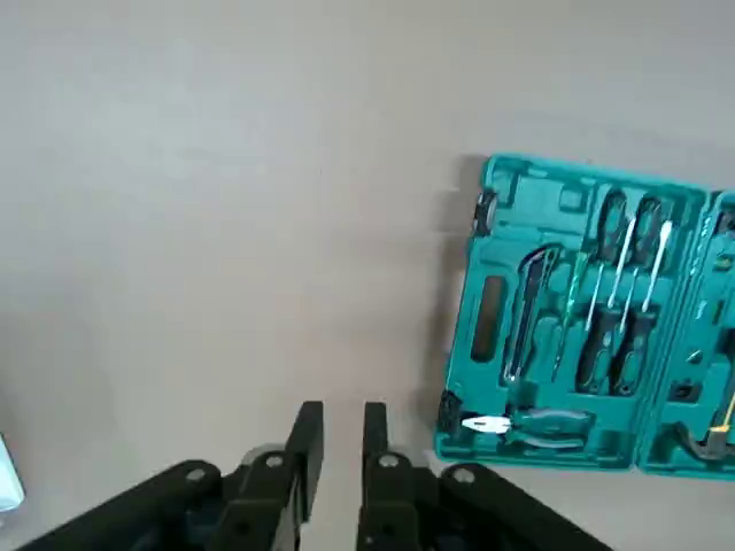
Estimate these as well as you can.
What is the distance between the camera and the spot at <680, 285>, in cm? Round it. 51 cm.
How far off is the spot at <281, 201> from whoever took this picture, in cm? Round it. 48 cm.
Would the spot at <232, 480> be more than 20 cm from the camera in this shot? No.
Compute the depth of the spot at <570, 78> in camera coordinates. Measure in cm. Round it. 48 cm.
camera to the spot at <167, 318> distance pls
Measure in cm. Round it. 49 cm.
How far does the spot at <680, 285> sit from the spot at <570, 78>, in cm? Round it. 27 cm.
Under 20 cm from the camera, the spot at <471, 170>? No.
Depth of the spot at <221, 439> from the viewer, in cm? Round it. 53 cm.
